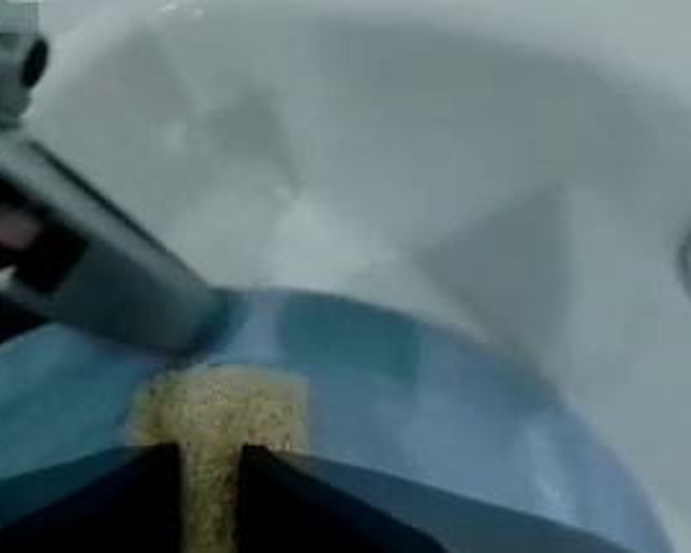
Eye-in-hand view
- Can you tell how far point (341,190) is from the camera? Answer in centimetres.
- Roughly 17.8 cm.
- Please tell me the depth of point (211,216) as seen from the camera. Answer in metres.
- Roughly 0.224 m.
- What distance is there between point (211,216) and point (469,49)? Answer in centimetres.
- Roughly 17.1 cm.
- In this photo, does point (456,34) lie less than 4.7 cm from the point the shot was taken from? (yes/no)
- No.
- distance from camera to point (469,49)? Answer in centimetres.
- Roughly 10.4 cm.
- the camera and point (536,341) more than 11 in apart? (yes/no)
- No.
